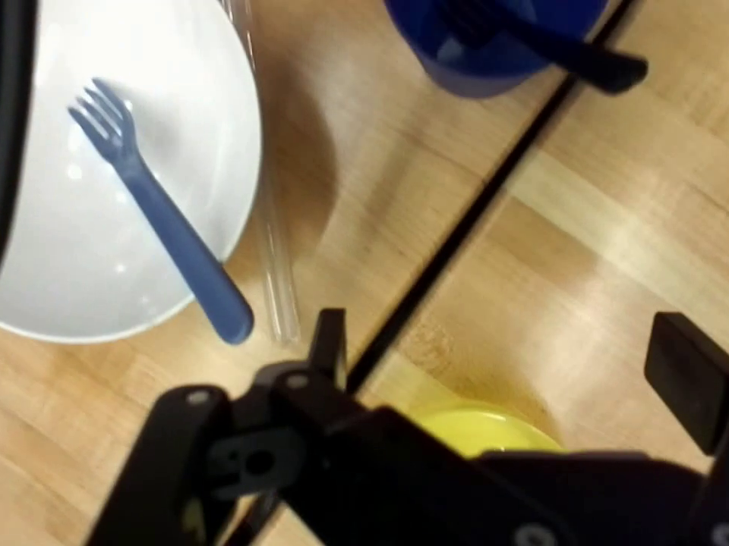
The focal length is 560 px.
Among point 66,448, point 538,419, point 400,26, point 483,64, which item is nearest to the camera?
point 400,26

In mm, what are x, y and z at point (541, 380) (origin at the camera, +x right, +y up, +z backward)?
(97, -59, -299)

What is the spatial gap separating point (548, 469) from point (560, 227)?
21.7 cm

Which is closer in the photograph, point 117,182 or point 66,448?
point 117,182

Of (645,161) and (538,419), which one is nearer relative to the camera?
(645,161)

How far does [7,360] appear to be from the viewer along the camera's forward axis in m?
0.352

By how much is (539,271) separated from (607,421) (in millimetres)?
91

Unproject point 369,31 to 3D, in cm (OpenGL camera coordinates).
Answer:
(0.3, 12.6, -29.0)

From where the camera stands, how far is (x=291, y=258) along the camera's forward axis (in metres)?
0.313

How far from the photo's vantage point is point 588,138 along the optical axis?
280mm

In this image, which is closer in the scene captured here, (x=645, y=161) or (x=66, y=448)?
(x=645, y=161)

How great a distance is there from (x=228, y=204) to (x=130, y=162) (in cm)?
5.6

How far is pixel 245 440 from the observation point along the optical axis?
4.41 inches

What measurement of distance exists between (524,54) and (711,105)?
0.125 m

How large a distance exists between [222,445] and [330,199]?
0.210m

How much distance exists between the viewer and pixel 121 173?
0.273m

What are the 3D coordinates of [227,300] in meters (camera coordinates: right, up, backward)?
(-0.054, -0.011, -0.226)

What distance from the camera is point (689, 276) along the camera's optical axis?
279 mm

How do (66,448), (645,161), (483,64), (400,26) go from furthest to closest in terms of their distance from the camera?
1. (66,448)
2. (645,161)
3. (483,64)
4. (400,26)

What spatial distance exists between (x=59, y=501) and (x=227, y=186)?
0.801ft

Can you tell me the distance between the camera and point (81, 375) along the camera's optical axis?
1.134 ft

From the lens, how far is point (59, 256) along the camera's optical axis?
29.4 cm

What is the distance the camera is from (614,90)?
15.4 cm
